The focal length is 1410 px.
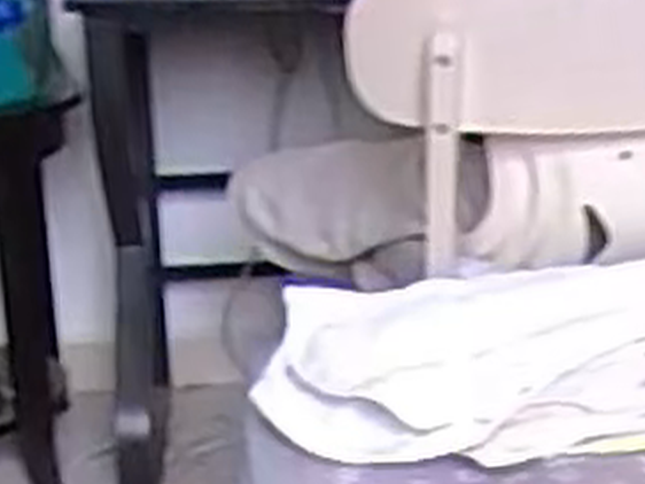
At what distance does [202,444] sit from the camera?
2.357 m

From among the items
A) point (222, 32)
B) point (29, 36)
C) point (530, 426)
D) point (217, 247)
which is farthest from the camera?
point (217, 247)

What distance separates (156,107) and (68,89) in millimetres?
359

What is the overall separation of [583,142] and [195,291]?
133.9 centimetres

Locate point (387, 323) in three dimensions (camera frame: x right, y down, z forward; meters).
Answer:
(0.049, 0.061, 1.063)

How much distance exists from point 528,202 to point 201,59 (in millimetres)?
876

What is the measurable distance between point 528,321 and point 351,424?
14.6 cm

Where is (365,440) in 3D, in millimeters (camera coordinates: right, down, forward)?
(31, 140, 990)

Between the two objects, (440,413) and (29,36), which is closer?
(440,413)

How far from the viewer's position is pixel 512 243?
4.973 ft

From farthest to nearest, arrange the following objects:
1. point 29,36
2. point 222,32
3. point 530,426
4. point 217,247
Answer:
point 217,247 > point 222,32 > point 29,36 > point 530,426

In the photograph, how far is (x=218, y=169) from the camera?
234.7cm

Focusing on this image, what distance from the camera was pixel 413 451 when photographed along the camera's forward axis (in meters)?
0.964

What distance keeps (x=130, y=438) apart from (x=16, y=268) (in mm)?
315

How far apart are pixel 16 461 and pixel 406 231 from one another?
0.814 meters

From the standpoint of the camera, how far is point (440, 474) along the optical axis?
943 millimetres

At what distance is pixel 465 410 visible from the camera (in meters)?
0.953

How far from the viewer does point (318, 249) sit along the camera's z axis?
5.868 feet

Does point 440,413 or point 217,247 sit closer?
point 440,413

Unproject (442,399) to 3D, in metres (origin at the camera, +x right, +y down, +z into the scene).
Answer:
(0.082, 0.108, 0.965)

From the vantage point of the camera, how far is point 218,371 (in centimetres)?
268.4

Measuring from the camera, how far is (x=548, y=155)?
1371mm
